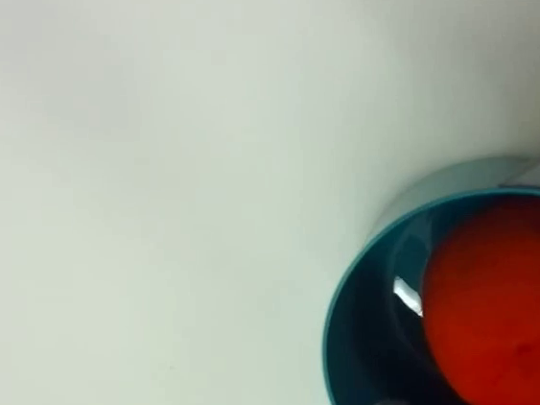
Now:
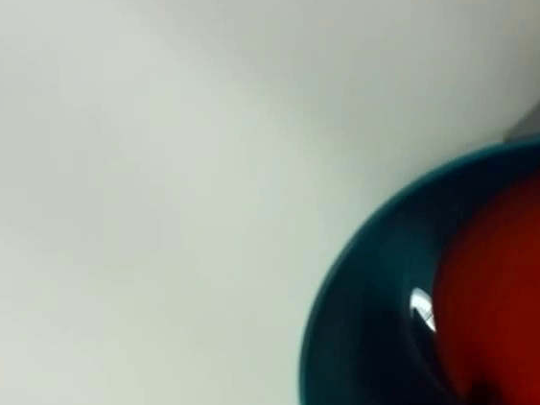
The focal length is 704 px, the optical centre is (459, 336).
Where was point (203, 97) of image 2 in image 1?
[259, 81]
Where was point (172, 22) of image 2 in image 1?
[245, 18]
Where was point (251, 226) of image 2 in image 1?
[277, 189]
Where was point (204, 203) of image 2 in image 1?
[242, 164]
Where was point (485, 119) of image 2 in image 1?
[476, 144]
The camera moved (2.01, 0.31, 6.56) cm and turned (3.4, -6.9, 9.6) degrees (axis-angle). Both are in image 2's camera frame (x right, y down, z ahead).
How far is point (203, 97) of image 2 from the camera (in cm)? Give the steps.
Match in image 1: (259, 81)
Lens distortion: small
With the camera's turn undone = (259, 81) rotated by (-3.4, 6.9, -9.6) degrees = (316, 162)
Disparity in x = 316 − 203 = 113 px
Pixels from centre = 316 − 459 = -143 px
Depth = (focal length × move right − pixels from centre × move ahead) / disparity = (704 × 2.01 − (-143) × 6.56) / 113 = (1415.04 − (-938.08)) / 113 = 2353.12 / 113 = 20.8 cm
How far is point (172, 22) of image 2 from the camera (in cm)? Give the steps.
Match in image 1: (245, 18)
Lens distortion: small
With the camera's turn undone = (245, 18) rotated by (-3.4, 6.9, -9.6) degrees = (295, 107)
Disparity in x = 295 − 172 = 123 px
Pixels from centre = 295 − 459 = -164 px
Depth = (focal length × move right − pixels from centre × move ahead) / disparity = (704 × 2.01 − (-164) × 6.56) / 123 = (1415.04 − (-1075.84)) / 123 = 2490.88 / 123 = 20.3 cm
